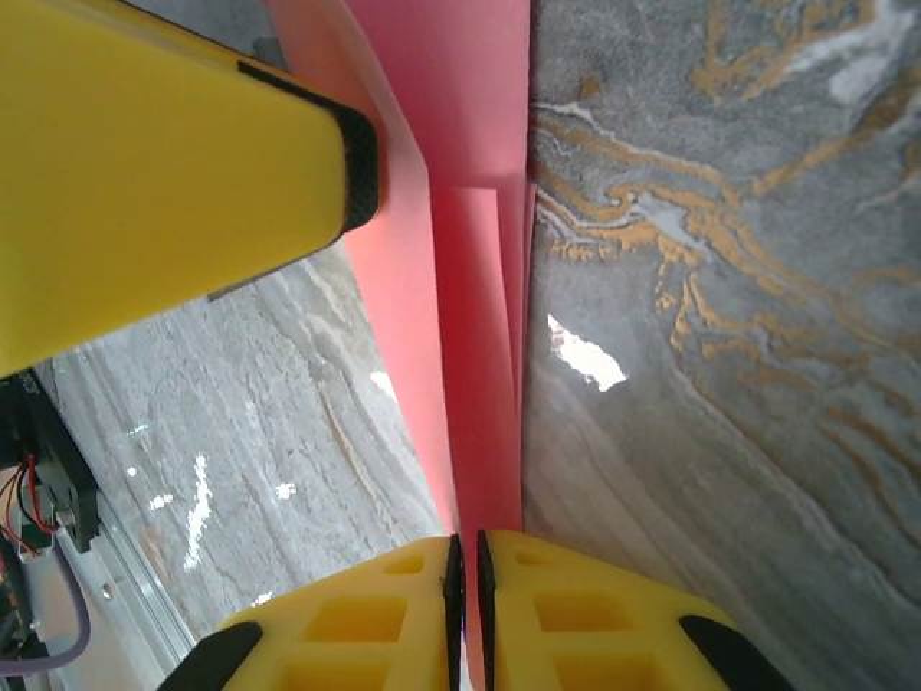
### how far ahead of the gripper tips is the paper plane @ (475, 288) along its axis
About 9 mm.

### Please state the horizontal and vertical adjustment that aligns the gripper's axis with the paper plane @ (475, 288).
Right: 1 mm, then up: 44 mm.

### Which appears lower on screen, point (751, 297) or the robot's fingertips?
The robot's fingertips.

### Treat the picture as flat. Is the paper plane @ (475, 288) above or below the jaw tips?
Above.

